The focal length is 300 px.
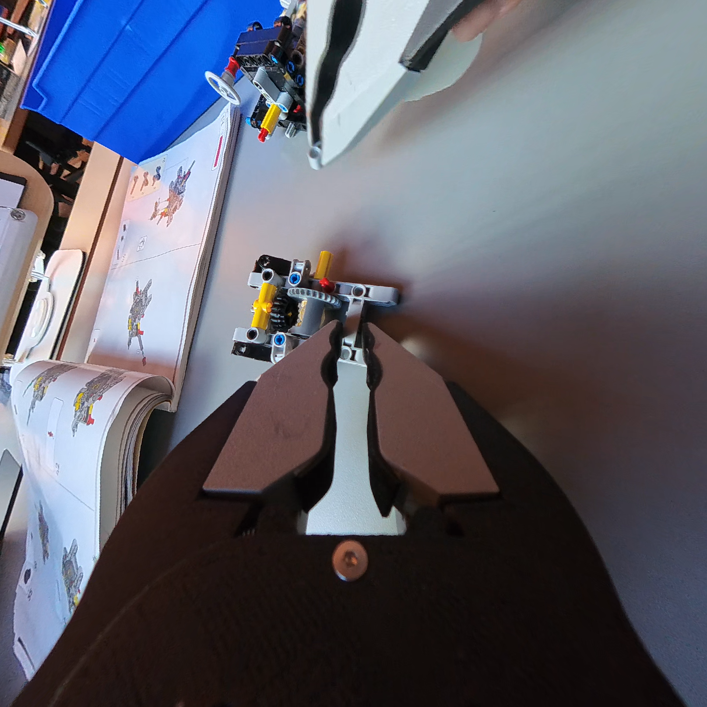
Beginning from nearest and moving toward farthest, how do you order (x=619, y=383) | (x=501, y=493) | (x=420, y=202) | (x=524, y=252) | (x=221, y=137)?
(x=501, y=493) → (x=619, y=383) → (x=524, y=252) → (x=420, y=202) → (x=221, y=137)

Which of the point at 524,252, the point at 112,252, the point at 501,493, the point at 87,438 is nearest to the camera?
the point at 501,493

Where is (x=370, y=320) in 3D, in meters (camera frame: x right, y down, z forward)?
(0.009, -0.017, 0.155)

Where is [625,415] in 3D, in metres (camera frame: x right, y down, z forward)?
(0.089, 0.020, 0.097)

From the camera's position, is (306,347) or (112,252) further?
(112,252)

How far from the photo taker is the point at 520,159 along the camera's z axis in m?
0.13

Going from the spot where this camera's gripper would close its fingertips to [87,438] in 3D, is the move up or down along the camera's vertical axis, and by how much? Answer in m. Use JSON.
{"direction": "down", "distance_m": 0.073}

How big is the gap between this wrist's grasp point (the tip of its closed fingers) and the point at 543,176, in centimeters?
10.4

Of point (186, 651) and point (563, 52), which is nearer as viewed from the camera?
point (186, 651)

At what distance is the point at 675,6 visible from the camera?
4.43 inches

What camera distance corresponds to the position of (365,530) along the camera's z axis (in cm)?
13.4

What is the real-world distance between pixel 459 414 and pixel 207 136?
347 millimetres

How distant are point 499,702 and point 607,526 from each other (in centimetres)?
8.6

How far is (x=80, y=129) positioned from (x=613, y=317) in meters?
0.48

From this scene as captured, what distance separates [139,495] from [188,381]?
184 mm

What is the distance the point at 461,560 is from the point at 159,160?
0.45 m

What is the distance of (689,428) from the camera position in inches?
3.52

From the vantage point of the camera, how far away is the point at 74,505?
21.3cm

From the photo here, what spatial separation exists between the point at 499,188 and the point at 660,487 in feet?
0.41

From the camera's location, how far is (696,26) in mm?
108

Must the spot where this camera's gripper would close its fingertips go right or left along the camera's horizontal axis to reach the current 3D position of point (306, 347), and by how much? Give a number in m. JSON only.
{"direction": "left", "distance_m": 0.018}

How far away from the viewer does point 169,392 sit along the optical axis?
9.04 inches

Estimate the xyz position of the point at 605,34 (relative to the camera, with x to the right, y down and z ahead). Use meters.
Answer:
(0.105, -0.132, 0.123)

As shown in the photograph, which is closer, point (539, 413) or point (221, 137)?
point (539, 413)

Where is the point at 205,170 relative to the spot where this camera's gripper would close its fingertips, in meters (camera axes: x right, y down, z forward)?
(-0.136, -0.153, 0.120)

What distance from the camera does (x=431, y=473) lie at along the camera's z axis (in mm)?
68

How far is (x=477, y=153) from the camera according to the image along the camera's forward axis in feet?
0.47
